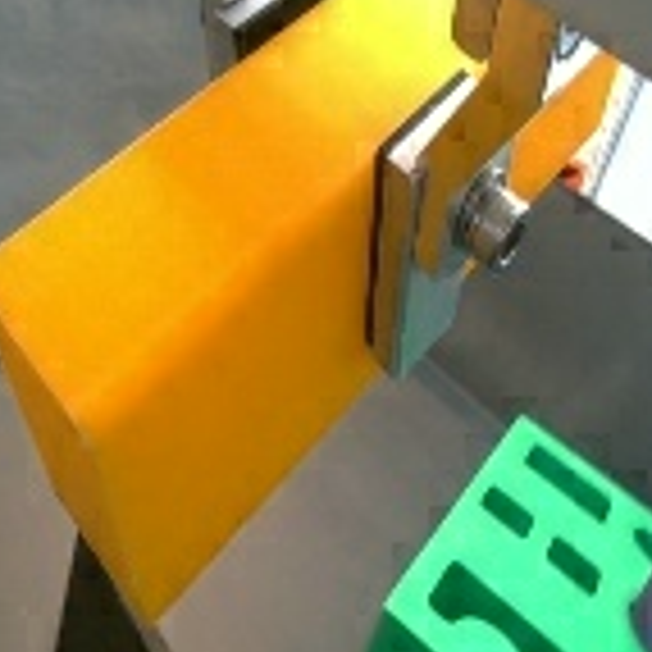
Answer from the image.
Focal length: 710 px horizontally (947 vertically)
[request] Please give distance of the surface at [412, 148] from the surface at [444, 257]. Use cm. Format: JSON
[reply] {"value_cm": 1.4}
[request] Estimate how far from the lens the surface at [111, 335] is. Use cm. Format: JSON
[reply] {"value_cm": 9.4}
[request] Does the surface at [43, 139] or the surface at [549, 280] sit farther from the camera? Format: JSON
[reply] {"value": "surface at [549, 280]"}
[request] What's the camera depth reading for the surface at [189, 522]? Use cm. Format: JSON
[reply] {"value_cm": 11.5}
